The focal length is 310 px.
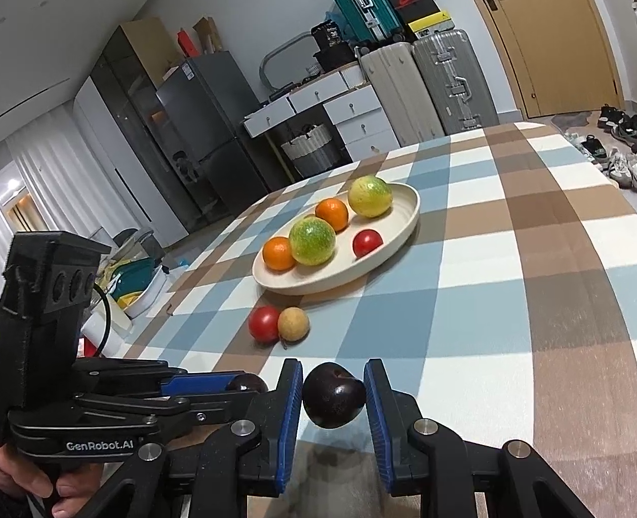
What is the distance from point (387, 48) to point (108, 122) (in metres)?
2.956

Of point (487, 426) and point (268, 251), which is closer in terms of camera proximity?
point (487, 426)

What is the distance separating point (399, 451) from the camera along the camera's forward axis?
6.6 cm

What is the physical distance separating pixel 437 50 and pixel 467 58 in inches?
6.55

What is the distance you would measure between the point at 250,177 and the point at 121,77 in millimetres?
1830

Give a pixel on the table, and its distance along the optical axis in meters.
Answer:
(477,263), 0.221 meters

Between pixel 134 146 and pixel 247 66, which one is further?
pixel 134 146

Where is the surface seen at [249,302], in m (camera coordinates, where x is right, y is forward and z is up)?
(-0.078, 0.344, -0.049)

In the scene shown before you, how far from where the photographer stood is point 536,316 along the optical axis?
15.5 cm

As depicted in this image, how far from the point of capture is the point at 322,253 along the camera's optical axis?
0.307 meters

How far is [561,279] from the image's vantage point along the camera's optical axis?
0.164 meters

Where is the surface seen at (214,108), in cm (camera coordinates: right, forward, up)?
(-78.6, 207.7, 115.9)

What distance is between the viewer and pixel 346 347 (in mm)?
216

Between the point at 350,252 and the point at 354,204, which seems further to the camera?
the point at 354,204

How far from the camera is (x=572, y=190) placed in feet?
0.758

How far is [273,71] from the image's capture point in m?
2.209

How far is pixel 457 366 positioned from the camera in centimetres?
15.9

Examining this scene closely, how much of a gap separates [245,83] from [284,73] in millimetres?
372
